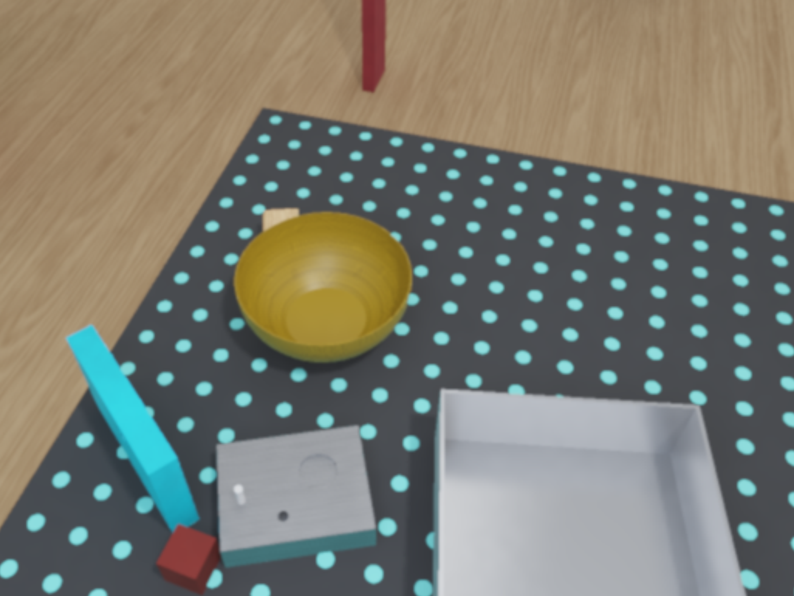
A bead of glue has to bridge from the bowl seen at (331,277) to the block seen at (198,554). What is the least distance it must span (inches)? 6.2 inches
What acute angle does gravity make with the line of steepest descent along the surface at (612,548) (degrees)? 90 degrees
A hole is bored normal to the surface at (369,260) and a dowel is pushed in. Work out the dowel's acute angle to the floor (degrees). 37 degrees
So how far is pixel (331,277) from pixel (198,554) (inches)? 11.5 inches
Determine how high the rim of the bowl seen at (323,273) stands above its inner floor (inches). 2.4 inches
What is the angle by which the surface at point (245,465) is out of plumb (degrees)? 90 degrees
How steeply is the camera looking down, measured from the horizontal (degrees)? 50 degrees
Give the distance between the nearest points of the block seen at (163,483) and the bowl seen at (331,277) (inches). 4.4 inches
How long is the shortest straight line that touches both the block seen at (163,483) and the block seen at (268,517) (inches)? 0.7 inches
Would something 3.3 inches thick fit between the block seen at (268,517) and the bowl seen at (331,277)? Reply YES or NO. NO
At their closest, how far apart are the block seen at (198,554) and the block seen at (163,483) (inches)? 0.4 inches
